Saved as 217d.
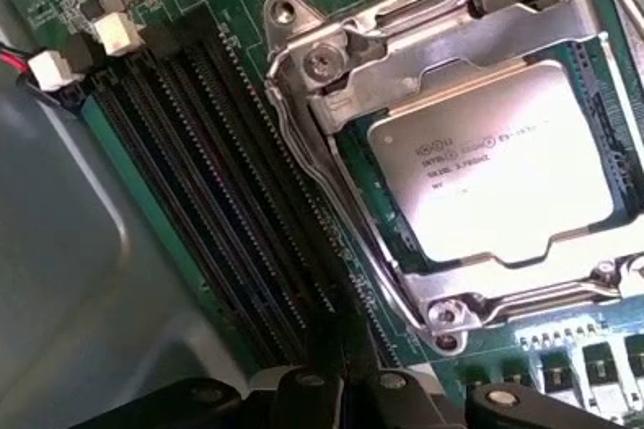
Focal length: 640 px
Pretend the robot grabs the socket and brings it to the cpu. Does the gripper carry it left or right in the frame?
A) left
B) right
B
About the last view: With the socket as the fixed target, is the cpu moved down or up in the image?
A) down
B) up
B
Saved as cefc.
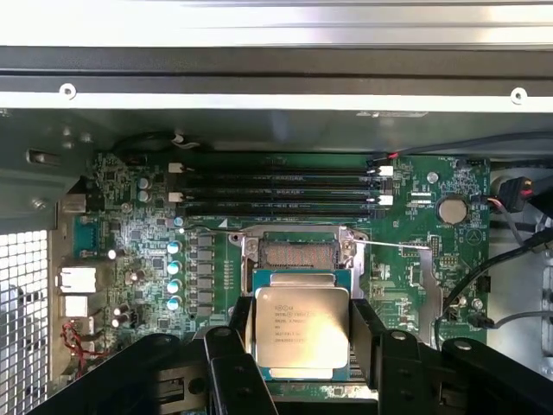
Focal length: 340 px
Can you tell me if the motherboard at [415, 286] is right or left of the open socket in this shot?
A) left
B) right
B
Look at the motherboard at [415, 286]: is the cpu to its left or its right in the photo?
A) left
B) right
A
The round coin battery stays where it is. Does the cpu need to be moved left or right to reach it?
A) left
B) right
B
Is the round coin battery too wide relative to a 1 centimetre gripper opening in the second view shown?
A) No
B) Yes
B
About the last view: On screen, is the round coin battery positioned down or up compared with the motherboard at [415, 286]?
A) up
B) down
A
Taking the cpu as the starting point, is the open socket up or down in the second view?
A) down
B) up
B
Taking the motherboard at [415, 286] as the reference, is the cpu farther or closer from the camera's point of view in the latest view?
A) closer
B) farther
A
